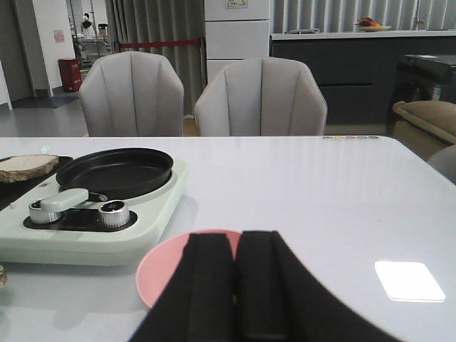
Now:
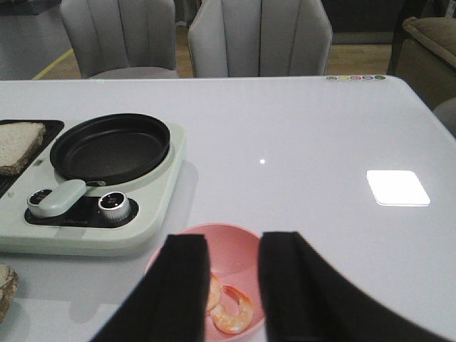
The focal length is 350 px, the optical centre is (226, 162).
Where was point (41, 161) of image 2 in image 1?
[47, 184]
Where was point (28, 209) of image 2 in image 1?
[28, 217]
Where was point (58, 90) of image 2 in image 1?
[69, 144]
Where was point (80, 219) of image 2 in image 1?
[78, 225]
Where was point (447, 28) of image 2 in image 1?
[435, 108]
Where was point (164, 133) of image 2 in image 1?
[167, 162]
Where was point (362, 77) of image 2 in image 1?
[356, 137]
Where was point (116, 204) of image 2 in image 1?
[116, 209]
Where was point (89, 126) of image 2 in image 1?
[96, 157]
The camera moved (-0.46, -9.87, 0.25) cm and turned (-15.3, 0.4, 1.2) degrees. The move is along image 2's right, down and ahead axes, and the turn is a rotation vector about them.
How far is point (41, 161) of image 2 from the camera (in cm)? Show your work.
Match in image 1: (47, 184)
Lens distortion: small
With the camera's turn undone = (47, 184) rotated by (15.3, -0.4, -1.2) degrees = (40, 93)
Shift in y = 93 - 161 = -68 px
Pixels from centre = 93 - 162 = -69 px
Depth = (focal length × move down - pixels from centre × move ahead) / shift = (350 × (-9.87) - (-69) × 0.25) / (-68) = (-3454.5 - (-17.25)) / (-68) = -3437.25 / (-68) = 50.5 cm
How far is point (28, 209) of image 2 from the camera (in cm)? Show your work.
Match in image 1: (28, 217)
Lens distortion: small
With the camera's turn undone = (28, 217) rotated by (15.3, -0.4, -1.2) degrees = (26, 127)
Shift in y = 127 - 209 = -82 px
Pixels from centre = 127 - 162 = -35 px
Depth = (focal length × move down - pixels from centre × move ahead) / shift = (350 × (-9.87) - (-35) × 0.25) / (-82) = (-3454.5 - (-8.75)) / (-82) = -3445.75 / (-82) = 42.0 cm
